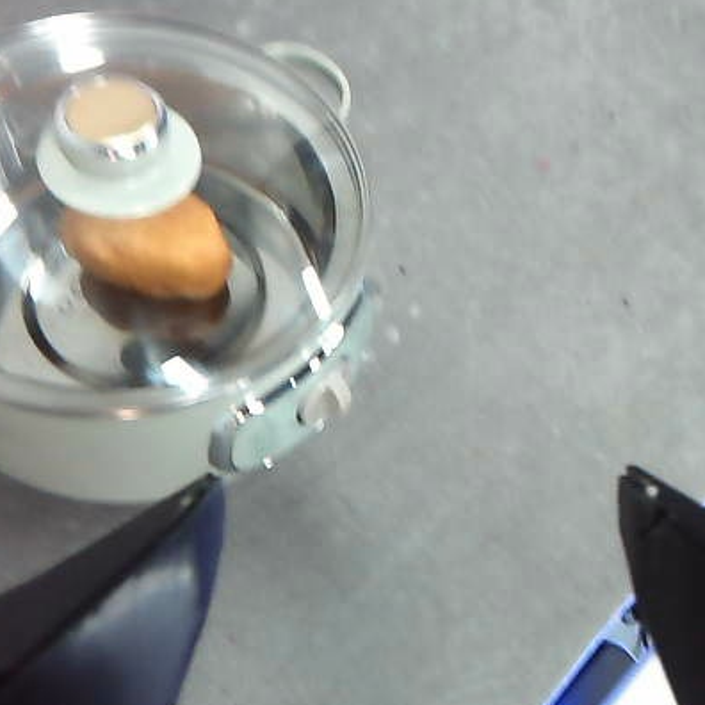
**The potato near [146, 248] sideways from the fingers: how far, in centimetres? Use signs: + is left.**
14.0

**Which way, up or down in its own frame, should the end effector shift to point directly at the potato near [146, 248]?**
down

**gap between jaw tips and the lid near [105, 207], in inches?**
10.7

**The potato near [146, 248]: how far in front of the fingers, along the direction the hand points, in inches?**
11.3

